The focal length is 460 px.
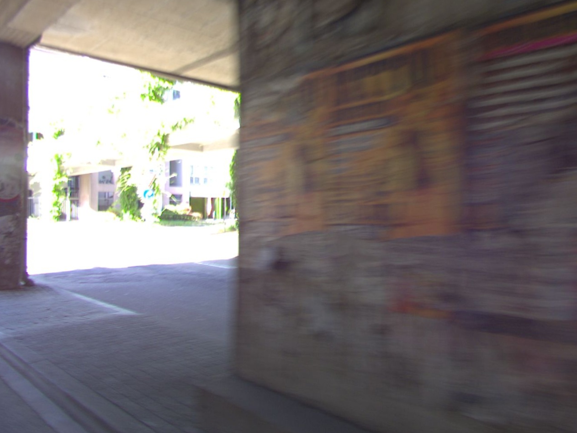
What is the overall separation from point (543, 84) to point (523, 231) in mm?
544

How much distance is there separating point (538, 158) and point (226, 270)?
10866mm

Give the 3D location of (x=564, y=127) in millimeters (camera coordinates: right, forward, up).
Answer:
(1013, 1594, 318)

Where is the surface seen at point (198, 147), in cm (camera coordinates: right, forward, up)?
(-530, 2727, 395)

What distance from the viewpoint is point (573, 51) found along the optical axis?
5.09 feet

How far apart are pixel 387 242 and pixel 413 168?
47.6 ft

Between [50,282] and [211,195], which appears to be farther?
[211,195]

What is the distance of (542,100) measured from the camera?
164cm

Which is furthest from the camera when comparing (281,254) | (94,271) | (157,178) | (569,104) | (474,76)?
(157,178)

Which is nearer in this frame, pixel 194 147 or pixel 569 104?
pixel 569 104

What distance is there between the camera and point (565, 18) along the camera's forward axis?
5.15ft

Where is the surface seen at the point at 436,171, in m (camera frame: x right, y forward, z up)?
(0.66, 1.97, 0.20)

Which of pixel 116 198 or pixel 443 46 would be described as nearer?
pixel 443 46

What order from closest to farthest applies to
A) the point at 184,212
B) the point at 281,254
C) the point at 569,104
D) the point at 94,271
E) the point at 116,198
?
the point at 569,104 → the point at 94,271 → the point at 281,254 → the point at 116,198 → the point at 184,212

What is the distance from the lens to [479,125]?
1.83 metres

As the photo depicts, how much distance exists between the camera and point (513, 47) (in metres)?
1.71

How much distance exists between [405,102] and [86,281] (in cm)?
968

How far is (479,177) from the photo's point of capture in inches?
72.1

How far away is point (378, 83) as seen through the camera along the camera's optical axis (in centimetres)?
217

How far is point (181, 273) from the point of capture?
1146cm

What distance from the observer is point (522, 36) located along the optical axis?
168 cm

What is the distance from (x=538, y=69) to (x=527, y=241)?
0.64 metres

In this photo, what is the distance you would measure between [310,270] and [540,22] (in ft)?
36.1
